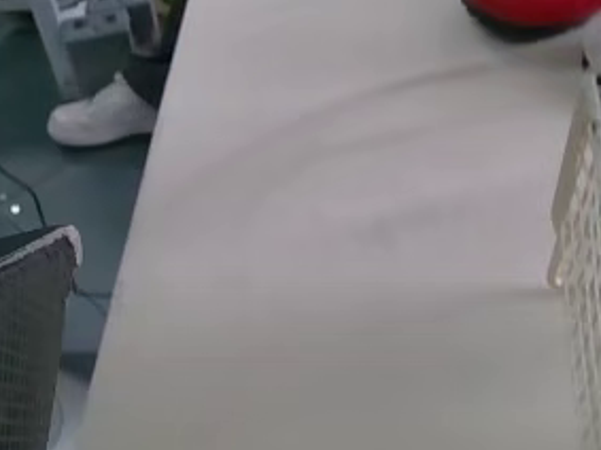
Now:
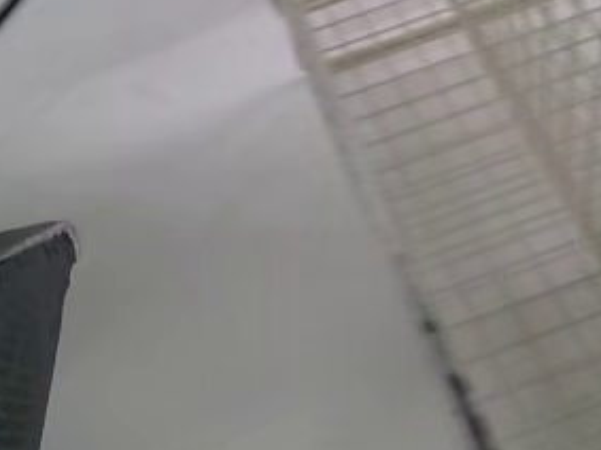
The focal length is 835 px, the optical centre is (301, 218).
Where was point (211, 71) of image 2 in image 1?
[454, 245]
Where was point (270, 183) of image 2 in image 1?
[479, 395]
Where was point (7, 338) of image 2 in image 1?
on the gripper
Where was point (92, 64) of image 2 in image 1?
[338, 188]
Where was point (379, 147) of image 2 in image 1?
out of view
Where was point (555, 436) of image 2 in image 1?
out of view
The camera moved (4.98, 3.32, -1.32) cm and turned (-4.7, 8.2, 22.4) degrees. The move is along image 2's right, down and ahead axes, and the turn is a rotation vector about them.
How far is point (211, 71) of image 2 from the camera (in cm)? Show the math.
Same point in image 1: (454, 245)
Lens distortion: small
Without the rotation = (454, 245) rotated by (4.7, -8.2, -22.4) degrees = (322, 141)
Shift in x = 322 - 211 = 111 px
Pixels from centre = 322 - 301 = 21 px
Depth = (focal length * move right - pixels from centre * move ahead) / shift = (835 * 4.98 - 21 * (-1.32)) / 111 = (4158.3 - (-27.72)) / 111 = 4186.02 / 111 = 37.7 cm
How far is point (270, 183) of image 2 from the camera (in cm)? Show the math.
Same point in image 1: (479, 395)
Lens distortion: small
Without the rotation = (479, 395) rotated by (4.7, -8.2, -22.4) degrees = (397, 267)
Shift in x = 397 - 270 = 127 px
Pixels from centre = 397 - 301 = 96 px
Depth = (focal length * move right - pixels from centre * move ahead) / shift = (835 * 4.98 - 96 * (-1.32)) / 127 = (4158.3 - (-126.72)) / 127 = 4285.02 / 127 = 33.7 cm
